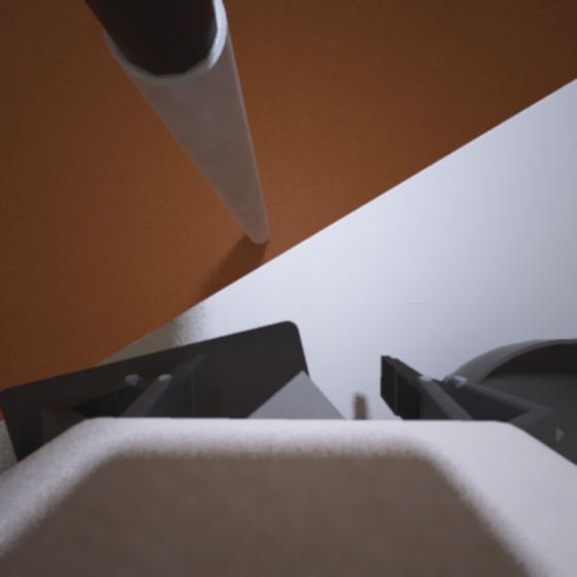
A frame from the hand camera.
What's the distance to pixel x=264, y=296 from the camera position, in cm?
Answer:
Somewhere near 20.2 centimetres.
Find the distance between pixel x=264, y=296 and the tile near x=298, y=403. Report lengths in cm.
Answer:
Close to 9.8 centimetres.
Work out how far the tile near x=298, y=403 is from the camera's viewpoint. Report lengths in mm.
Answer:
204 millimetres, roughly.
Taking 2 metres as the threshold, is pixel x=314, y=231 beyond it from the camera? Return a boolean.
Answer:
False
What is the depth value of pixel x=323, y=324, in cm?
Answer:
Its depth is about 20.5 centimetres.
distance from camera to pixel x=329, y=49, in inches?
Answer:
It's roughly 38.2 inches from the lens.
